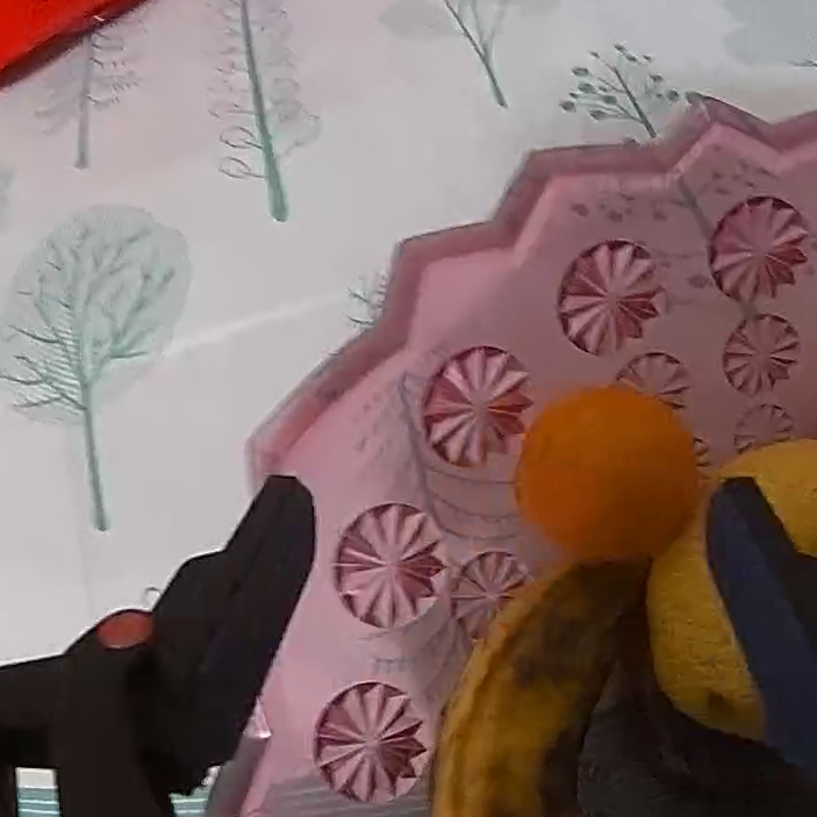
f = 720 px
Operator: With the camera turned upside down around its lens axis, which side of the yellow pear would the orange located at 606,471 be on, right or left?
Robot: right
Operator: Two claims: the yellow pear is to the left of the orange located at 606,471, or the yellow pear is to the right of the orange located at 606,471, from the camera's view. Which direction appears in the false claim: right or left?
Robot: left
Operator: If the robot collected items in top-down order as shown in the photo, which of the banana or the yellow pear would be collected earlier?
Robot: the yellow pear
